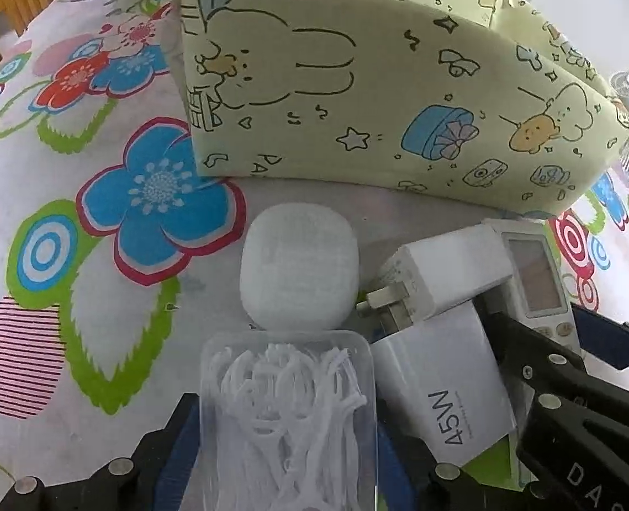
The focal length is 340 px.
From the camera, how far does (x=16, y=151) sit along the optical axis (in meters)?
0.15

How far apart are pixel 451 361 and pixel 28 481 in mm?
137

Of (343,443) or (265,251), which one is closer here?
(343,443)

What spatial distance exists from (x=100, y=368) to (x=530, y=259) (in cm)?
19.5

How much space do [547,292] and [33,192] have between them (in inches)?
10.48

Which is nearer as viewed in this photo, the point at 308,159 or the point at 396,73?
the point at 396,73

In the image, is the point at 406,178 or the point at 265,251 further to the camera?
the point at 406,178

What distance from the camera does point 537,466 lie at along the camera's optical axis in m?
0.06

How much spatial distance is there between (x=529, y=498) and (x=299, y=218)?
0.12 meters

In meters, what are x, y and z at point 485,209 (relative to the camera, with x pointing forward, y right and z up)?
(0.178, 0.099, 0.030)

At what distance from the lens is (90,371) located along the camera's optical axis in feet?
0.36

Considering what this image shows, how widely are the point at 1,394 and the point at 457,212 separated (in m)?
0.25

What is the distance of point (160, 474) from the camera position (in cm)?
6.2

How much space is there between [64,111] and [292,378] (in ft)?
0.72

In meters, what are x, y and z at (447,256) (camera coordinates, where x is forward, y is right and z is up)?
(0.116, 0.048, 0.001)

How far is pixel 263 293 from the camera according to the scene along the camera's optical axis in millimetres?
119

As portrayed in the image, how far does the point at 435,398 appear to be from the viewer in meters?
0.10

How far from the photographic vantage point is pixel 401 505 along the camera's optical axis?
0.07 meters

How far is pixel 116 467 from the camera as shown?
0.06m

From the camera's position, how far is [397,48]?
9.0 centimetres

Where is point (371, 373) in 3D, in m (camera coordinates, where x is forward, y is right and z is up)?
(0.115, 0.021, -0.041)
